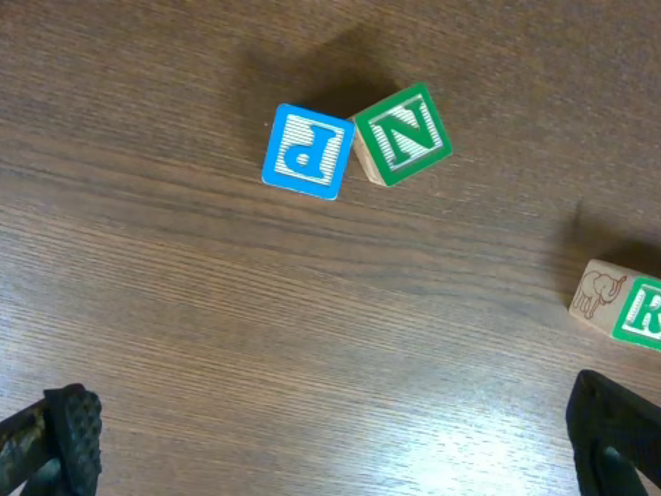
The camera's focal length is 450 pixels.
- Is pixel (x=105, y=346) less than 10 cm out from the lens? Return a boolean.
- False
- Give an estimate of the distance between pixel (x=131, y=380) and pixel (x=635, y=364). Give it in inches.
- 10.3 in
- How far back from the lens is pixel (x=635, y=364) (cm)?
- 24.3 cm
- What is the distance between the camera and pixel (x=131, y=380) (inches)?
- 8.3 in
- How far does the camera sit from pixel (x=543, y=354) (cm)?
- 23.5 cm
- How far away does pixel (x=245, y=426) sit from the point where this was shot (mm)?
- 224 mm
